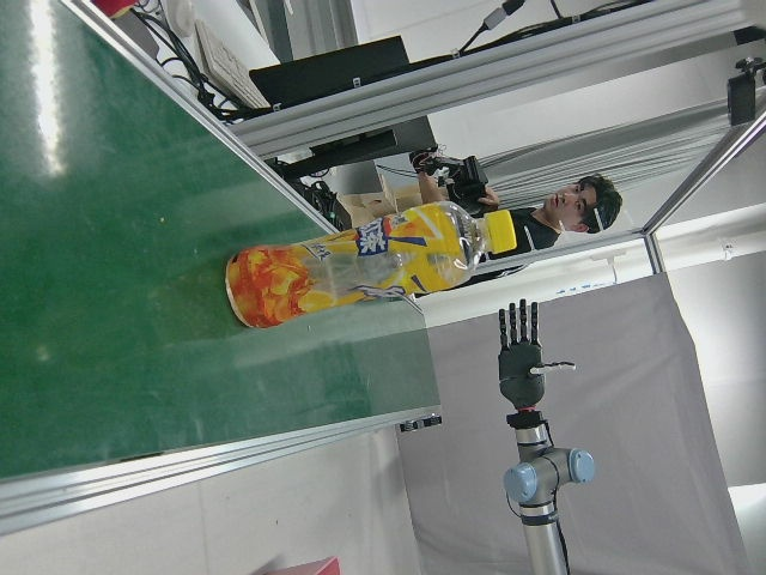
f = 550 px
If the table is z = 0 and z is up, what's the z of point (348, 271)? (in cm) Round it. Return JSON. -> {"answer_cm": 9}
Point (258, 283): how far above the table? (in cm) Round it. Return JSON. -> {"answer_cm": 3}
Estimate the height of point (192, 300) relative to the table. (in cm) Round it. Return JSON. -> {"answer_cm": 0}
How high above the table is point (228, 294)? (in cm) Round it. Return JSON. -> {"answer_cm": 0}
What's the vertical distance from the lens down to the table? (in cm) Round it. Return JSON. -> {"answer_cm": 18}
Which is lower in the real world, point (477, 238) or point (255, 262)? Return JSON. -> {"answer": "point (255, 262)"}
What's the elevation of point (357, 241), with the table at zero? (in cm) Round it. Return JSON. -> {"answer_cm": 10}
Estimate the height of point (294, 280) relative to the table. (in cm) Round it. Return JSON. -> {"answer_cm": 5}
